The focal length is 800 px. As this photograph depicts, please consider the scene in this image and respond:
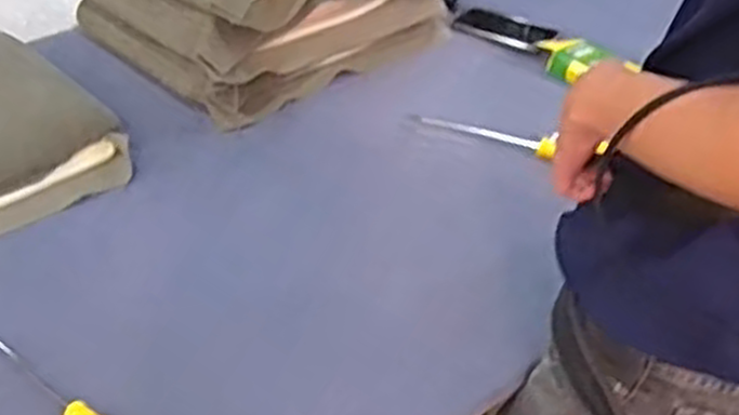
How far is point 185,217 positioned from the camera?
931 mm

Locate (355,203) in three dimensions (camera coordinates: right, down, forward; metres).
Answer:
(-0.023, -0.003, 1.014)

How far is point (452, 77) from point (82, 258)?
0.65 meters

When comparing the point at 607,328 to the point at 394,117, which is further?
the point at 394,117

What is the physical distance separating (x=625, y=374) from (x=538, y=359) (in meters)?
0.13

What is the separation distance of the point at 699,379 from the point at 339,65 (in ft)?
2.37

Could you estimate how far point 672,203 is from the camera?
2.077ft

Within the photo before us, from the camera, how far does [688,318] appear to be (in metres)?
0.63

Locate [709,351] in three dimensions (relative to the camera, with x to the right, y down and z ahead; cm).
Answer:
(24.0, 10.9, 63.4)

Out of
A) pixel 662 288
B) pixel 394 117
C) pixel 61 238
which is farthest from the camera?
pixel 394 117

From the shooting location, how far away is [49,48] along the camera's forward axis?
1.25 m

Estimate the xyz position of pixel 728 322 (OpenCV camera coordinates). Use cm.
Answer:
(24.8, 8.6, 62.3)

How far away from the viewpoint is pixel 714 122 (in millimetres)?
510

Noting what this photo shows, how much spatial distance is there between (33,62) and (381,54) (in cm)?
52.9

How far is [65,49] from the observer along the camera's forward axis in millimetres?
1249

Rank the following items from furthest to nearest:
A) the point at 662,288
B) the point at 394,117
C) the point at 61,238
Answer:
the point at 394,117 > the point at 61,238 > the point at 662,288

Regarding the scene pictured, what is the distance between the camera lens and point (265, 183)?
1015mm

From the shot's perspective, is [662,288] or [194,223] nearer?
[662,288]

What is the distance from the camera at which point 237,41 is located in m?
1.07

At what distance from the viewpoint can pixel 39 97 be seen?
96.6cm

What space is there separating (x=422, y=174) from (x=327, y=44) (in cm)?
27.0

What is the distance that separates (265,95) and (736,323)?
69.3cm
